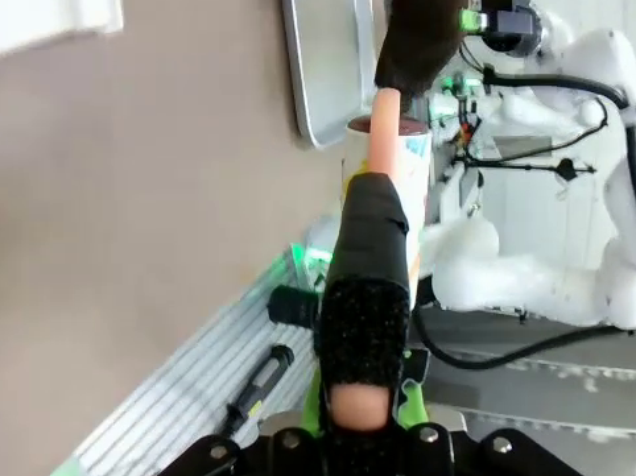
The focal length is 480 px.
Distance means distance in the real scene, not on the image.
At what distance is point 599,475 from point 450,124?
241.0 cm

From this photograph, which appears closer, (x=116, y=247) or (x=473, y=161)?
(x=116, y=247)

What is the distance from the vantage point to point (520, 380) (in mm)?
3361

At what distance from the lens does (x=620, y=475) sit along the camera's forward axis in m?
2.37

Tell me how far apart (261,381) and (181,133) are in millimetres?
561

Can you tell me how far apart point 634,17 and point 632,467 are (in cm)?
308.8

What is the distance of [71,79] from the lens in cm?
34.7

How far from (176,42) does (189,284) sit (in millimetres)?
259

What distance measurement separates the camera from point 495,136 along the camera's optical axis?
2132 millimetres

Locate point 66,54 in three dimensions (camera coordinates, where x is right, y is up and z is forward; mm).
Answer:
(-207, 150, 337)

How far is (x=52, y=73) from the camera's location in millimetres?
328

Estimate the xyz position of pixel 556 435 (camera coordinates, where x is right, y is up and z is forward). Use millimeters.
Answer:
(1629, -1369, 2819)

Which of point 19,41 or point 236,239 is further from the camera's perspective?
point 236,239

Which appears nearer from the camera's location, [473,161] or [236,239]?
[236,239]

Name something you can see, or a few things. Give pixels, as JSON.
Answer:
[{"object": "roller", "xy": [393, 157]}]

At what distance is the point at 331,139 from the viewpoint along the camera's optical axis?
750mm

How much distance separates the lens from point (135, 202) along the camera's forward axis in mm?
432

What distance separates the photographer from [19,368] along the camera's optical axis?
0.33 metres
